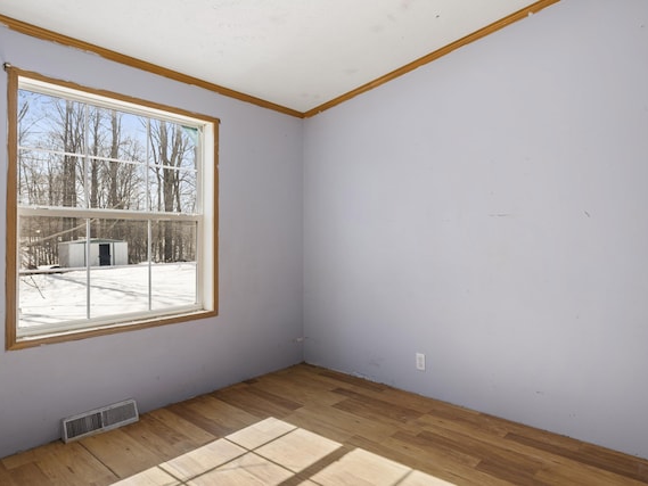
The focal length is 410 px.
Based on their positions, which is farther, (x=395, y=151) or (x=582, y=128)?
(x=395, y=151)

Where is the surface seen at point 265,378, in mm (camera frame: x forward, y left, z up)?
(3642, 516, -1204)

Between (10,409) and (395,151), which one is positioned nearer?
(10,409)

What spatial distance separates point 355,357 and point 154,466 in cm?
190

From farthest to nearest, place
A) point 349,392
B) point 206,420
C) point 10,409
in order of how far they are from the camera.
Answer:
point 349,392, point 206,420, point 10,409

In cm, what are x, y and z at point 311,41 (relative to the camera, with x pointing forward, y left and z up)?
(286, 9, 140)

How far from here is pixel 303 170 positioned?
4.12 meters

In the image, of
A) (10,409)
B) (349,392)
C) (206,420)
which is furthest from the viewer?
(349,392)

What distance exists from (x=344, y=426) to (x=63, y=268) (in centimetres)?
210

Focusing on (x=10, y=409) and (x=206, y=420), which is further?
(x=206, y=420)

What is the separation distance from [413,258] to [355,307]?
2.44 feet

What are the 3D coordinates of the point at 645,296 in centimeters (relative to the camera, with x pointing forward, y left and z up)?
(232, -182, -30)

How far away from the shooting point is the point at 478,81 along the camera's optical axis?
294 centimetres

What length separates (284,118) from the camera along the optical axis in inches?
154

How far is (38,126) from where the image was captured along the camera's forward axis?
2.53 metres

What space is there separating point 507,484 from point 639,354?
42.4 inches

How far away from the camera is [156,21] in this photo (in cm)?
244

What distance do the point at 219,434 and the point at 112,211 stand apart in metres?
1.66

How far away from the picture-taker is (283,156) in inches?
154

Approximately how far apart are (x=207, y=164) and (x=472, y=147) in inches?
80.8

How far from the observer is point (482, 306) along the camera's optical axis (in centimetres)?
293

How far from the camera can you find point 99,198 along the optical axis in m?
2.78

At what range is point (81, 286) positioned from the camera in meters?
2.70
